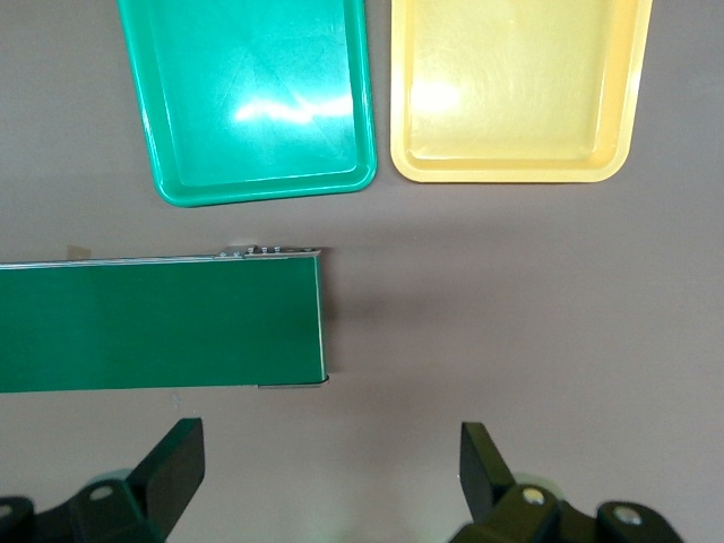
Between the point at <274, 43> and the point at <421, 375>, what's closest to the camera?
the point at <274, 43>

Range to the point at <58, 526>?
99 mm

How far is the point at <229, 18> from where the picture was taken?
472 mm

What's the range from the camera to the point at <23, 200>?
524 mm

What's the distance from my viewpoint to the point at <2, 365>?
500 mm

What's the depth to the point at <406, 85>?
475 mm

